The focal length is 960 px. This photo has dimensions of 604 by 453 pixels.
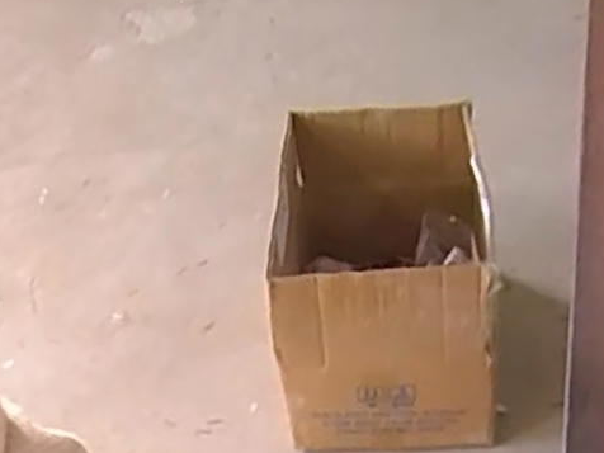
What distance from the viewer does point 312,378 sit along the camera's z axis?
47.26 inches

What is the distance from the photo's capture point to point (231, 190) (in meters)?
1.75

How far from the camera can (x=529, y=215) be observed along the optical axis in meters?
1.80

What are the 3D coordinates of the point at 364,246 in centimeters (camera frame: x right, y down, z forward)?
(9.5, 3.1, 144.0)

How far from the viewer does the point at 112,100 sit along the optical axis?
207.8cm

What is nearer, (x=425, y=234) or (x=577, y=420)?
(x=577, y=420)

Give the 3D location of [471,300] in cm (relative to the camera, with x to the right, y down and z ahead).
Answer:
(20.0, 8.7, 111.7)

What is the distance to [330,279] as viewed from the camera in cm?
112.4

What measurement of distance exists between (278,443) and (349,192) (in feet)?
1.27

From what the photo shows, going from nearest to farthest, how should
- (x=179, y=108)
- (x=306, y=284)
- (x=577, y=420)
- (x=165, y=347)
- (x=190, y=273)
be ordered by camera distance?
(x=577, y=420)
(x=306, y=284)
(x=165, y=347)
(x=190, y=273)
(x=179, y=108)

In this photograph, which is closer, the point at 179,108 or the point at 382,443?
the point at 382,443

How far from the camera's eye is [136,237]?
1.75 meters

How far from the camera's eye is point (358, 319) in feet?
3.78

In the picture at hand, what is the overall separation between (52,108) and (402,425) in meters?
1.18

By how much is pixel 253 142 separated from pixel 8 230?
1.573 ft

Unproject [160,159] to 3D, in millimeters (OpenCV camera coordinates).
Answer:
(-265, -126, 1868)

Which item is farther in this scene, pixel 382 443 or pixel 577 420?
pixel 382 443

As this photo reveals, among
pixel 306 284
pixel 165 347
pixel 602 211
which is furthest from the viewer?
pixel 165 347

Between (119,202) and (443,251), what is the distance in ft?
2.69

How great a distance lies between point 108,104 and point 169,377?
81.0 cm

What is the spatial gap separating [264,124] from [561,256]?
2.043ft

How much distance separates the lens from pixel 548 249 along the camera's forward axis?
5.576ft

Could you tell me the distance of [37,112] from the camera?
2.11 meters
